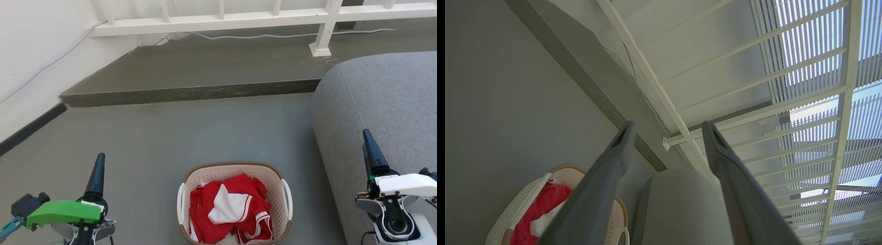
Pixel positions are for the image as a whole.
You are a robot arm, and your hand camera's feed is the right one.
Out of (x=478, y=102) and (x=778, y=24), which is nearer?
(x=478, y=102)

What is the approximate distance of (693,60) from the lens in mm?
959

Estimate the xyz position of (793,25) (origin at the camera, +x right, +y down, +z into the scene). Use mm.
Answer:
(497, -352, 611)

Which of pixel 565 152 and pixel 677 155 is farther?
pixel 677 155

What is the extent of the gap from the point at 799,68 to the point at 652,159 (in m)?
0.822

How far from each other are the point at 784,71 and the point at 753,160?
624 millimetres

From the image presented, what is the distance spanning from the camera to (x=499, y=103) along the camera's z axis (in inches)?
16.10

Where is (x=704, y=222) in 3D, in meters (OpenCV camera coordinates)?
(0.135, 0.346, 0.537)

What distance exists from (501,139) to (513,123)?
0.175 ft

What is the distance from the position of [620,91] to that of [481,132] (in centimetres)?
52.1

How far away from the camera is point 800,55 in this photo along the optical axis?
28.55 inches

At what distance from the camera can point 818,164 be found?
3.416 feet

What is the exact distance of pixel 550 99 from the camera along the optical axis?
545mm

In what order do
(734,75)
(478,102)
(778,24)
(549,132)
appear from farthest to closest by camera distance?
(734,75) > (778,24) > (549,132) > (478,102)

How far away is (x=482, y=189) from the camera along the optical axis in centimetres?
32.7

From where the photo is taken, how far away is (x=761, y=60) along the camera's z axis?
0.920 m

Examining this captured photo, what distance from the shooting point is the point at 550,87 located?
1.835 feet

